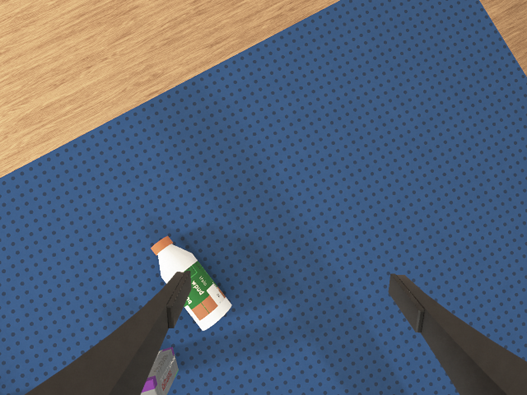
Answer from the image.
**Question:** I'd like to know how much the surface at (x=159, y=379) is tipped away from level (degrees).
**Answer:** 90 degrees.

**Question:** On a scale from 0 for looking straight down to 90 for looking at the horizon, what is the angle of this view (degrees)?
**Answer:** 5 degrees.

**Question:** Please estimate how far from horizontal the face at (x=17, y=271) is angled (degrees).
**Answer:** 0 degrees.

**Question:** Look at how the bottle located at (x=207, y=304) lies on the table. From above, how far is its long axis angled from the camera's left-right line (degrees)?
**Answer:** 52 degrees.

